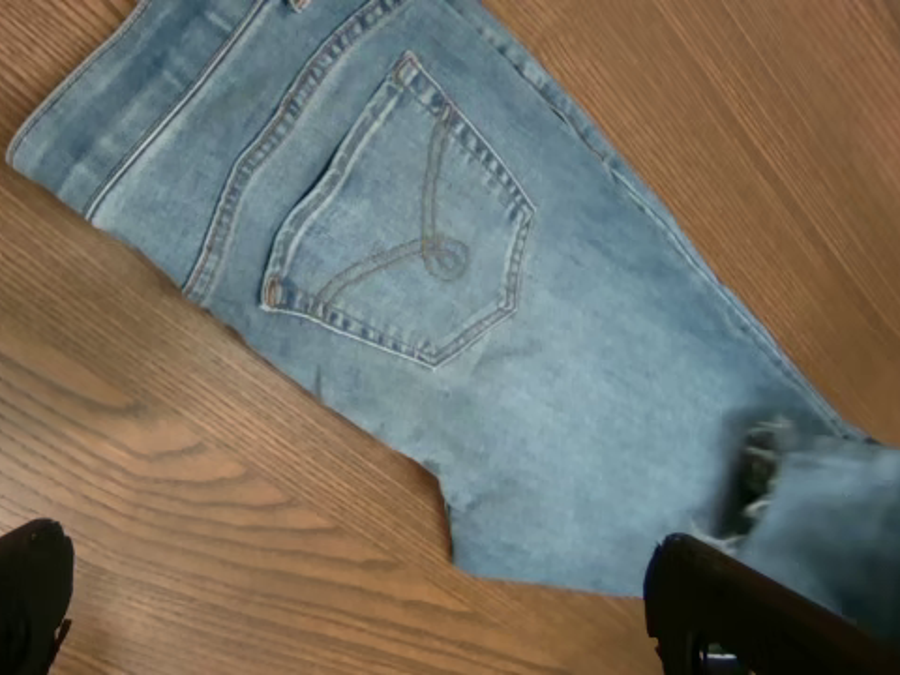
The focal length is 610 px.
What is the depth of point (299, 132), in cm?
30.8
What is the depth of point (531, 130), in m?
0.350
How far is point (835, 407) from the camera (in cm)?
50.2
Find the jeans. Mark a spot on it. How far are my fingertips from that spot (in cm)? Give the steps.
Where the fingertips would meet: pixel (359, 556), depth ≈ 9.5 cm
Jeans: pixel (514, 375), depth ≈ 37.1 cm
Forward = object depth - fingertip depth = 37.1 - 9.5 = 27.6 cm
Right of the fingertips ≈ 9.2 cm
Down from the fingertips ≈ -1.3 cm
Straight-line distance = √(forward² + right² + down²) = √(27.6² + 9.2² + (-1.3)²) = 29.1 cm
